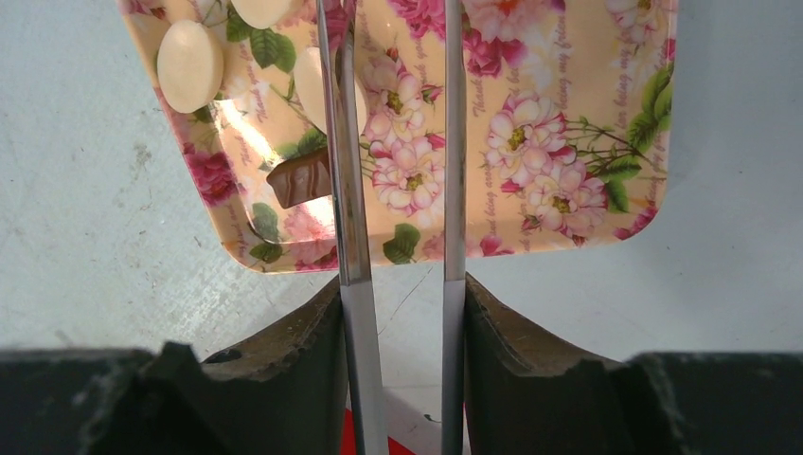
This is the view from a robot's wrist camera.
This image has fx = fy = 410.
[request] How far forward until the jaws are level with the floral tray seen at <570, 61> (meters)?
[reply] 0.073 meters
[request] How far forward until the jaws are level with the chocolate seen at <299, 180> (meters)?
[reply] 0.057 meters
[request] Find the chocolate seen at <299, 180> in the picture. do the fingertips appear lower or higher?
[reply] lower
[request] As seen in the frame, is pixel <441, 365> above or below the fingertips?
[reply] below
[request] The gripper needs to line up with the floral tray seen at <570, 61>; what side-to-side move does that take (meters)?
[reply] right: 0.067 meters
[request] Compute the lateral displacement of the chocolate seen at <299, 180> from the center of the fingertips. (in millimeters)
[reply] left: 48 millimeters
